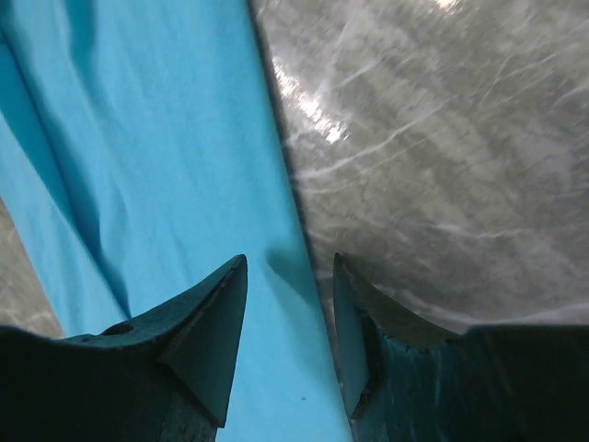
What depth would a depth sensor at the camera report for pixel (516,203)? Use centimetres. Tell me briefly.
The camera sees pixel (516,203) at a depth of 11.2 centimetres.
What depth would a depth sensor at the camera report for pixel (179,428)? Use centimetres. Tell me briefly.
The camera sees pixel (179,428) at a depth of 7.5 centimetres.
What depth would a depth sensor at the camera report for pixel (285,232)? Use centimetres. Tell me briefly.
The camera sees pixel (285,232) at a depth of 15.5 centimetres.
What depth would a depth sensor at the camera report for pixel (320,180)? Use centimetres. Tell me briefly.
The camera sees pixel (320,180) at a depth of 14.1 centimetres.
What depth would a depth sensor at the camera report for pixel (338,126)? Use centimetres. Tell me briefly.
The camera sees pixel (338,126) at a depth of 12.9 centimetres.
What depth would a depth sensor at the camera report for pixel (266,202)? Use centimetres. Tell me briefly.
The camera sees pixel (266,202) at a depth of 15.4 centimetres.
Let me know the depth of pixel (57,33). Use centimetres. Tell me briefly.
Relative to the camera, pixel (57,33) sits at a depth of 17.4 centimetres.
